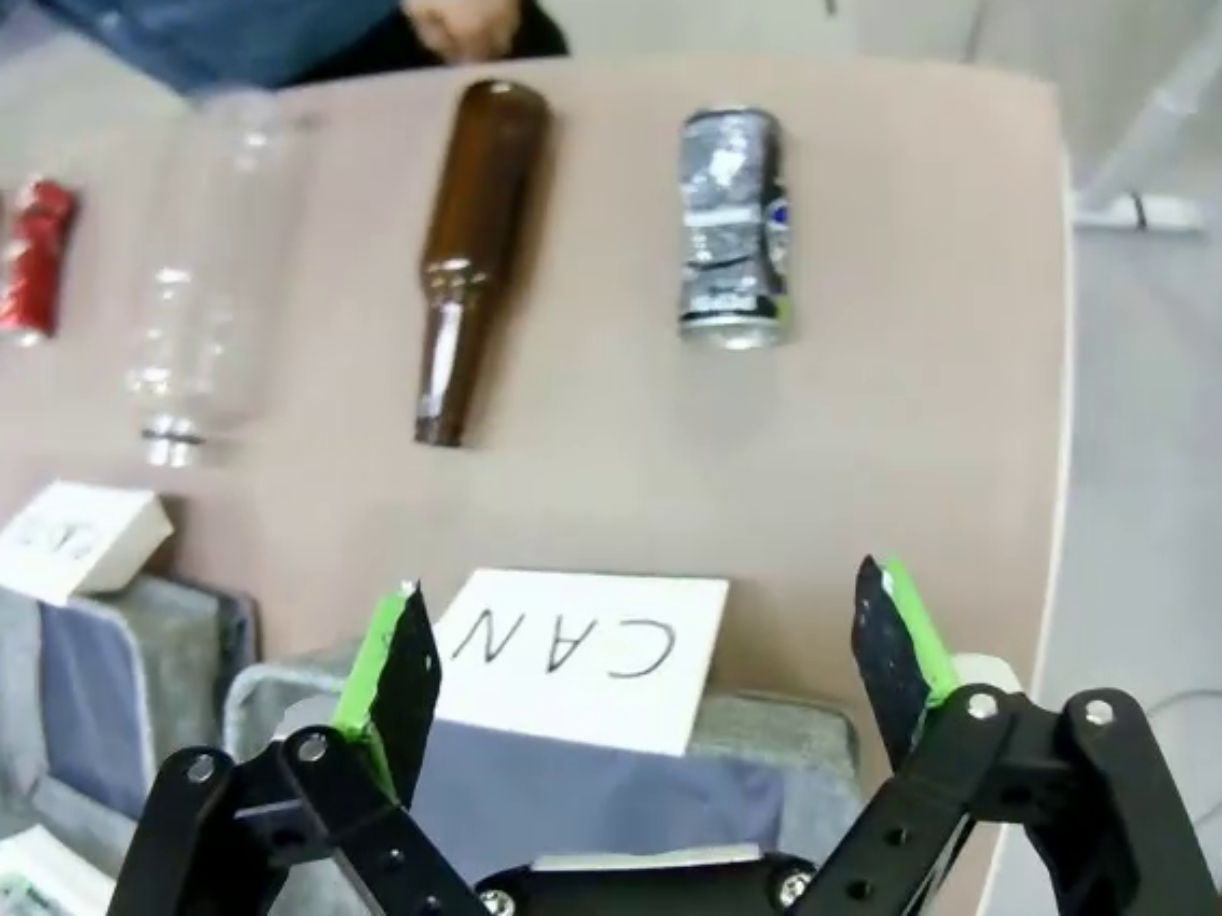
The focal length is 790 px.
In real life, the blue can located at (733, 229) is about 11.7 cm long.
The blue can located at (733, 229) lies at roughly 34.8 cm from the camera.
